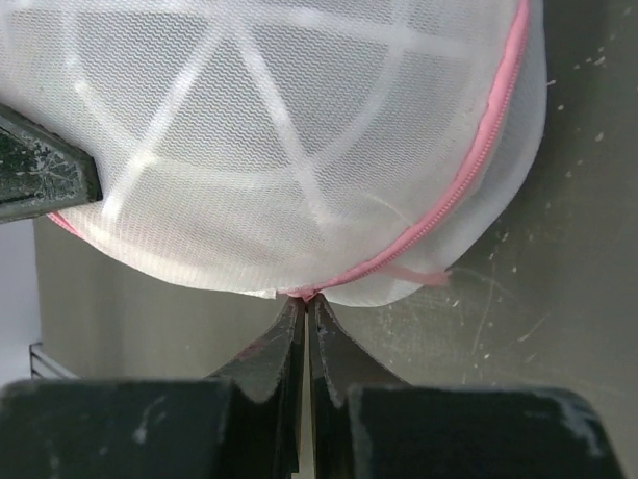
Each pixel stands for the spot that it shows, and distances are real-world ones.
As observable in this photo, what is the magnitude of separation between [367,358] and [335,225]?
45 mm

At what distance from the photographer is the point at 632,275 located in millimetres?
154

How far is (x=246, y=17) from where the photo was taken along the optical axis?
3.88 inches

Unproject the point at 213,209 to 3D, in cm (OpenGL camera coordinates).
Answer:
(-3.0, 0.8, -11.5)

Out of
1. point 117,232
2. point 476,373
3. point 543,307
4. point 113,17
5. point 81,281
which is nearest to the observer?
point 113,17

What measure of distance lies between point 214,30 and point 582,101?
0.14 m

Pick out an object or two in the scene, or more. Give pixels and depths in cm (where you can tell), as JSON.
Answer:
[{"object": "pink zip", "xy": [475, 170], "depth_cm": 12.2}, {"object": "mesh", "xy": [278, 129]}]

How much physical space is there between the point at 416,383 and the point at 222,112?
0.575 ft

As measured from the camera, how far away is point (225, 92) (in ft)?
0.34

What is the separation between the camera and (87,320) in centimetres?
51.9

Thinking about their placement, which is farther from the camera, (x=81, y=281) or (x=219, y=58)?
(x=81, y=281)

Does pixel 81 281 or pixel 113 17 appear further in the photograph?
pixel 81 281

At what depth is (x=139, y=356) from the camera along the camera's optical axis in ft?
1.41

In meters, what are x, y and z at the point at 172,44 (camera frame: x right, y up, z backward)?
(-0.035, 0.047, -0.098)

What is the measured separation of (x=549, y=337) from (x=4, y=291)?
0.77m

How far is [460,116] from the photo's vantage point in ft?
0.38

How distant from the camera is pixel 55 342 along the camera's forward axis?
0.61 meters

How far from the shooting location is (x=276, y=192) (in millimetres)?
114
